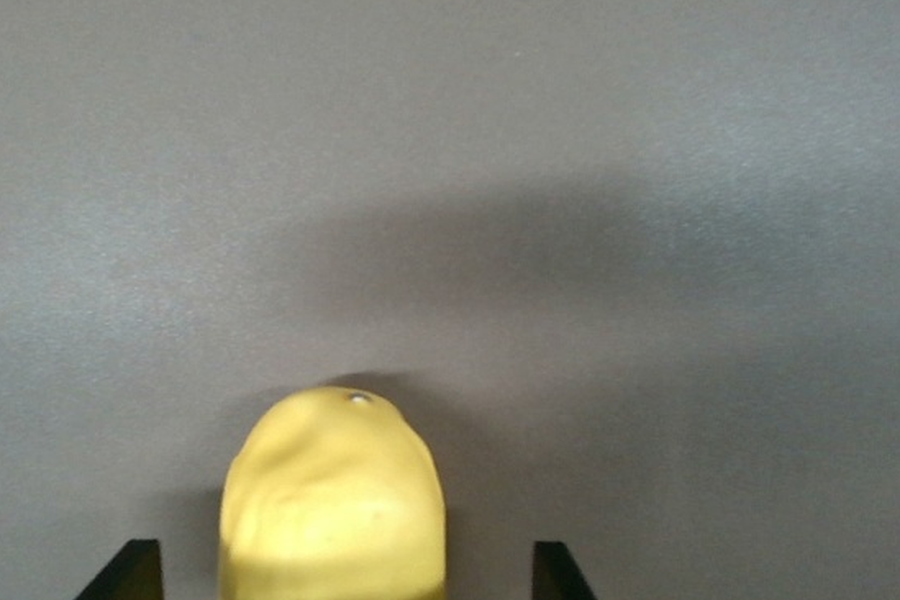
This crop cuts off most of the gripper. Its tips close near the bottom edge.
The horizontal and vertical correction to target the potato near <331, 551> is 0.1 cm to the left and 2.2 cm up.
